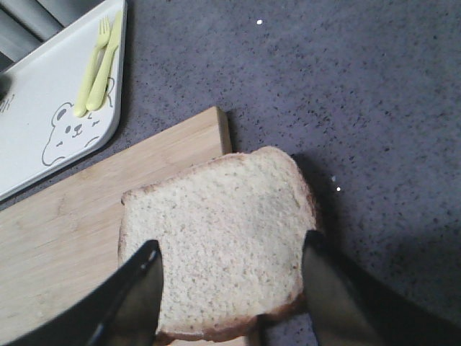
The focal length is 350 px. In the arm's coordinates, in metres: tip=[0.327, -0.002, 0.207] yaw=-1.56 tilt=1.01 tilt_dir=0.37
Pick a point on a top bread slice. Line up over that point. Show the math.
Top bread slice: pixel (229, 220)
Where the gripper would land: (330, 310)
Gap right in the image ≈ -0.042 m
Gap up in the image ≈ 0.048 m
Image right, in the arm's axes = (cos(yaw), sin(yaw)) = (cos(-1.56), sin(-1.56)) = (0.011, -1.000)
Image up, in the arm's axes = (-sin(yaw), cos(yaw)) = (1.000, 0.011)
Move = gap right * image right + gap up * image up = -0.042 * (0.011, -1.000) + 0.048 * (1.000, 0.011) = (0.048, 0.043) m
New position = tip + move = (0.327, -0.002) + (0.048, 0.043) = (0.375, 0.041) m
Length of the move = sqrt(0.048^2 + 0.043^2) = 0.064 m
Already lined up (within 0.02 m)? 0.064 >= 0.02, so no
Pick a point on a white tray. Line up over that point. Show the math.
White tray: pixel (44, 138)
Where the gripper would land: (330, 310)
Gap right in the image ≈ -0.316 m
Gap up in the image ≈ 0.226 m
Image right, in the arm's axes = (cos(yaw), sin(yaw)) = (cos(-1.56), sin(-1.56)) = (0.011, -1.000)
Image up, in the arm's axes = (-sin(yaw), cos(yaw)) = (1.000, 0.011)
Move = gap right * image right + gap up * image up = -0.316 * (0.011, -1.000) + 0.226 * (1.000, 0.011) = (0.223, 0.318) m
New position = tip + move = (0.327, -0.002) + (0.223, 0.318) = (0.550, 0.316) m
Length of the move = sqrt(0.223^2 + 0.318^2) = 0.388 m
Already lined up (within 0.02 m)? 0.388 >= 0.02, so no
